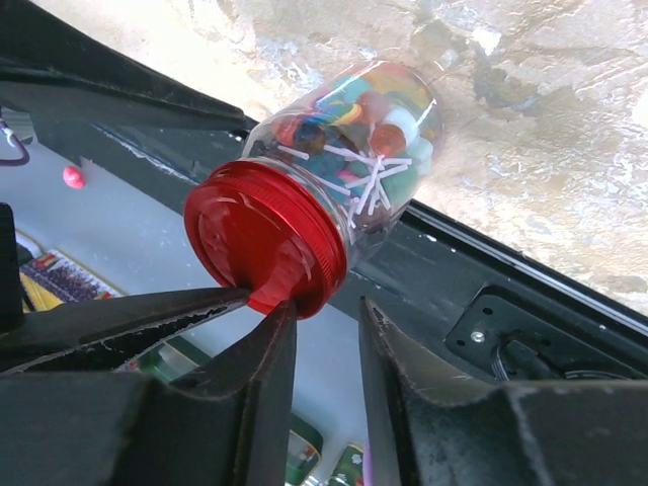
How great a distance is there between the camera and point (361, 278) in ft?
1.013

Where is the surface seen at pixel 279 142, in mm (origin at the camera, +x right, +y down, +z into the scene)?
(-19, -39, 146)

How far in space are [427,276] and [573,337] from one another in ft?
0.320

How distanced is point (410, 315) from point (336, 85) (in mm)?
186

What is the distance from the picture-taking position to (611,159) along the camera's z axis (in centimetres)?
18.9

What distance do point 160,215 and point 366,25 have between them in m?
0.278

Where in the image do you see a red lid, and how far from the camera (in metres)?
(258, 243), 0.138 metres

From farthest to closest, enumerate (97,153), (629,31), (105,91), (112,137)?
(97,153), (112,137), (629,31), (105,91)

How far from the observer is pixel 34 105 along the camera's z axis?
109 mm

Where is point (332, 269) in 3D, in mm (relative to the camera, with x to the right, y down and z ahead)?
(0, 7, 131)

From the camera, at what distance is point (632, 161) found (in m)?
0.185

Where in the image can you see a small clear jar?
[369, 127]

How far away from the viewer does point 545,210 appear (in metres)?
0.218

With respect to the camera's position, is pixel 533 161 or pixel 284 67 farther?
pixel 284 67

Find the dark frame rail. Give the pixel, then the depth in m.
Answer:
(475, 294), 0.266 m

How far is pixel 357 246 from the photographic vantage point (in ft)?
0.476

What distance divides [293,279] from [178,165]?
0.245m

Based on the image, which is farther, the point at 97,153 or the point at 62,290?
the point at 62,290

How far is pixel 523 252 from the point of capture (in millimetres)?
239

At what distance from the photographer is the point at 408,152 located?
0.174m
